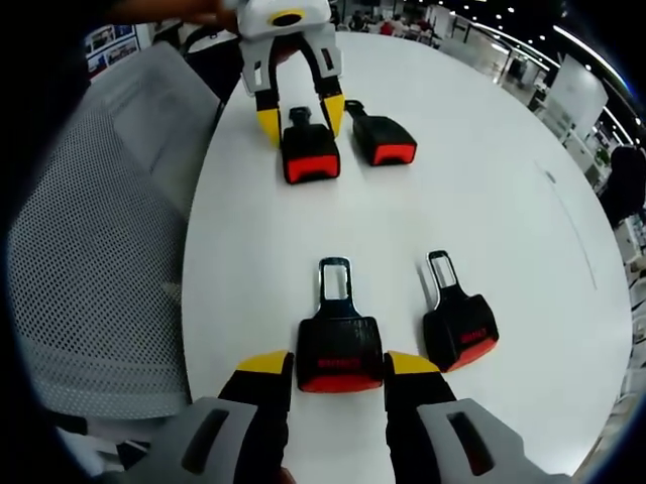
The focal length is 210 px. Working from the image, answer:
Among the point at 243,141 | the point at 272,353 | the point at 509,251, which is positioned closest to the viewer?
the point at 272,353

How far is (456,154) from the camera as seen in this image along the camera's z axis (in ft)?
0.763

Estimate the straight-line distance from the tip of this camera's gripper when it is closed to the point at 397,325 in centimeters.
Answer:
4.9

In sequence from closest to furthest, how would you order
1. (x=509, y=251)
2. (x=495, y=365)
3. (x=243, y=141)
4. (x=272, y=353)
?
1. (x=272, y=353)
2. (x=495, y=365)
3. (x=509, y=251)
4. (x=243, y=141)

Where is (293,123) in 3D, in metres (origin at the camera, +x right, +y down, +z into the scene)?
(-0.047, -0.163, 0.240)

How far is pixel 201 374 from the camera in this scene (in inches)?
4.82

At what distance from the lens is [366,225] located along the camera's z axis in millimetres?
179

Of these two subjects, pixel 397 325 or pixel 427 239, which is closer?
pixel 397 325

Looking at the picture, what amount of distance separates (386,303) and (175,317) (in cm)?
18.2

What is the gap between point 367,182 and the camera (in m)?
0.201

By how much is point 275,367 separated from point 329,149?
17.2 cm

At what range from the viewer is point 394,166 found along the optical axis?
21.2 centimetres

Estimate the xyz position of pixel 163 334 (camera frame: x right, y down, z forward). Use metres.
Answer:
(-0.141, 0.072, 0.130)

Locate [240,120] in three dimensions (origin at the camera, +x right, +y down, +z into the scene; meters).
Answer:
(-0.132, -0.193, 0.258)

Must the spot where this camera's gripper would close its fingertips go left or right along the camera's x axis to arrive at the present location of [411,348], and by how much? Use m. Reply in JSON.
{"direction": "right", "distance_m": 0.056}

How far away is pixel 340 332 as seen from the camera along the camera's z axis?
115 mm

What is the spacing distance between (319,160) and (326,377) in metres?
0.166

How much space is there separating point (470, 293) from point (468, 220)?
0.079 m

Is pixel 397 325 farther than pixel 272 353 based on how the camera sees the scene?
Yes

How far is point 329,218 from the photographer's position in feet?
0.596

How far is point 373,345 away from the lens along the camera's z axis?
11.1cm

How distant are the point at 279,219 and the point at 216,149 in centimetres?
15.3

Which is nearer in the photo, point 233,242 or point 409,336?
point 409,336

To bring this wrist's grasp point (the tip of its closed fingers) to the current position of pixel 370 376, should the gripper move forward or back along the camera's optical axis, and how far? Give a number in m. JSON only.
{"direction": "back", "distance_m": 0.023}

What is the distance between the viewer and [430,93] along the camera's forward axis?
33.3 centimetres

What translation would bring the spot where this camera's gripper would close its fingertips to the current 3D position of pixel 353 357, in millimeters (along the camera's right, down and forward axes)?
(9, -2, -19)

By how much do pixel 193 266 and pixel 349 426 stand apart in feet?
0.587
